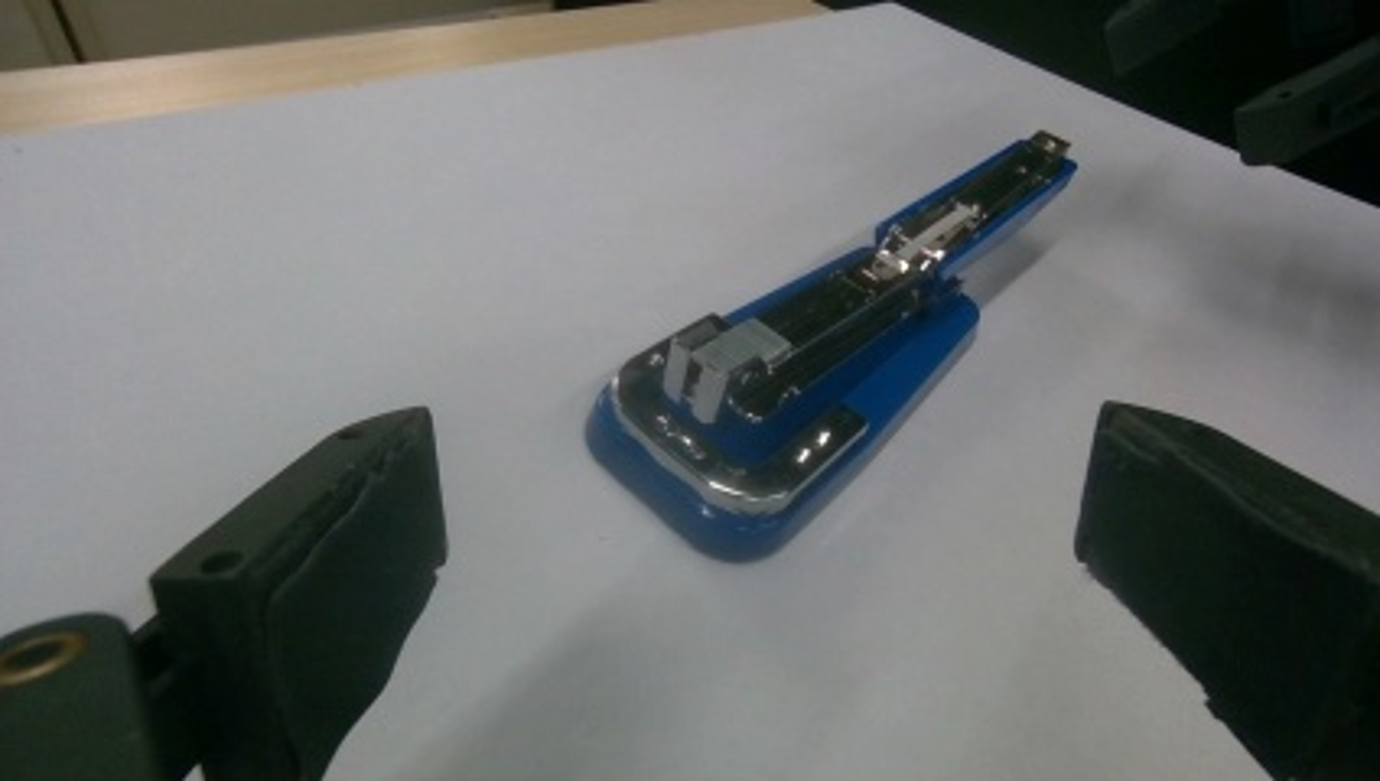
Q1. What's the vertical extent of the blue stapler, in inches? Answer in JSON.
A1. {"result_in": 1.5}

